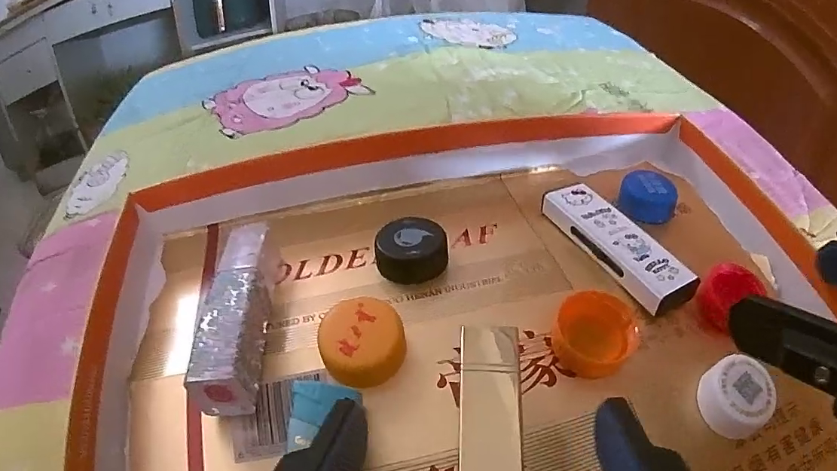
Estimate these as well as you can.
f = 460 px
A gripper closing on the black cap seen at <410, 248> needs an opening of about 0.03 m.
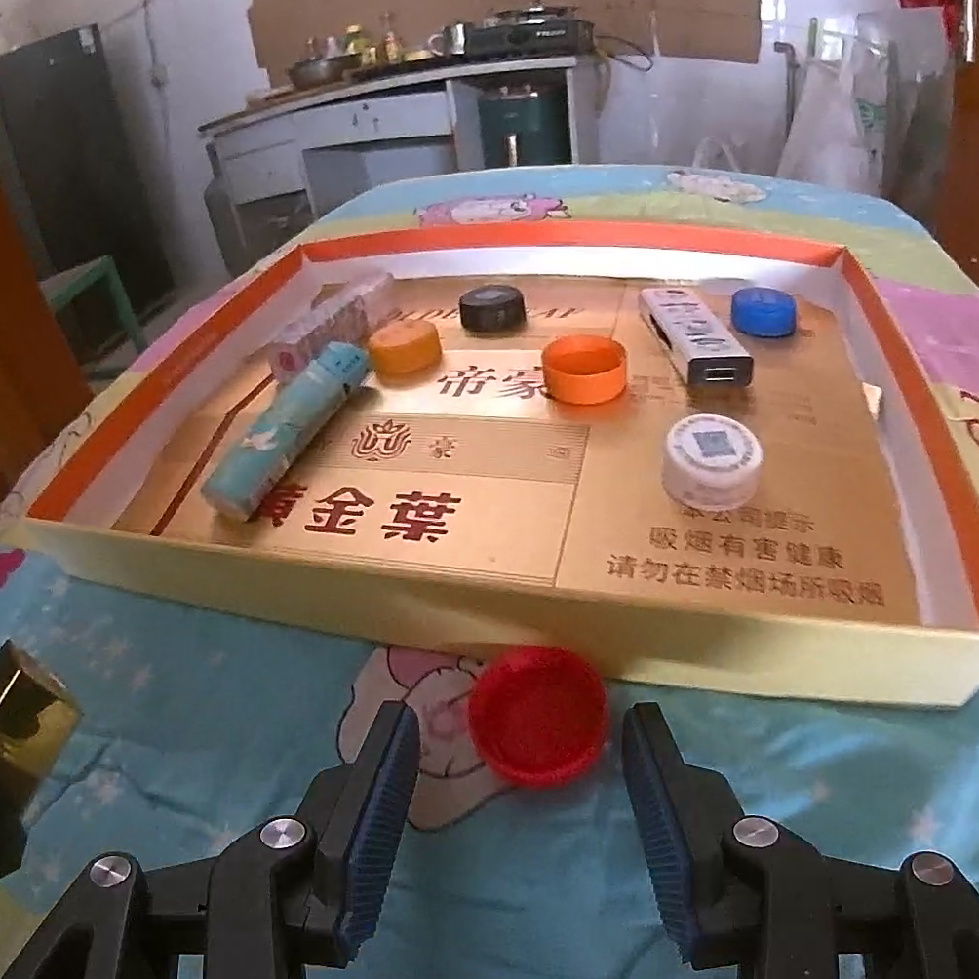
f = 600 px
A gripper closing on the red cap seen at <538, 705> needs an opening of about 0.03 m.
